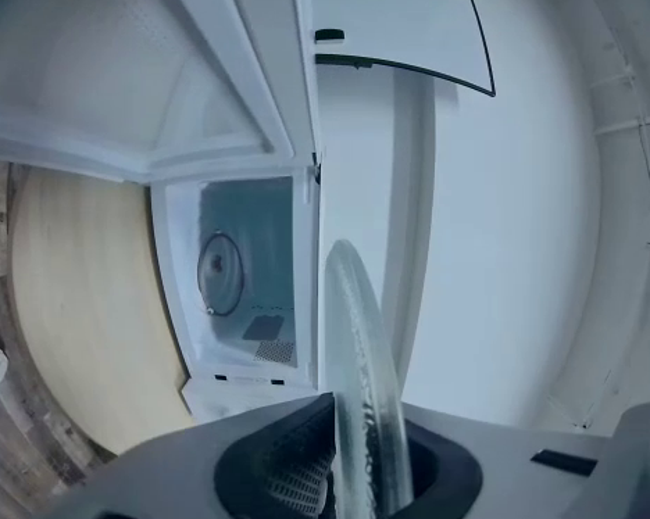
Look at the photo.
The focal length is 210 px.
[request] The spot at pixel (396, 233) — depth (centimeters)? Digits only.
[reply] 103.2
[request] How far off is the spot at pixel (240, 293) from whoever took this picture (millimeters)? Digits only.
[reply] 502
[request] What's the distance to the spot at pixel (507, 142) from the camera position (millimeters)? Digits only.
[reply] 824
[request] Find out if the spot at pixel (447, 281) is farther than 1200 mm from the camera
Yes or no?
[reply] no
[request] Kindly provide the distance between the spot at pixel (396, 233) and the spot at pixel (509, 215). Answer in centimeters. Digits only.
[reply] 61.5
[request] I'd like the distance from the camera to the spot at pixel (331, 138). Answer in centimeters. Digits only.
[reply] 99.3
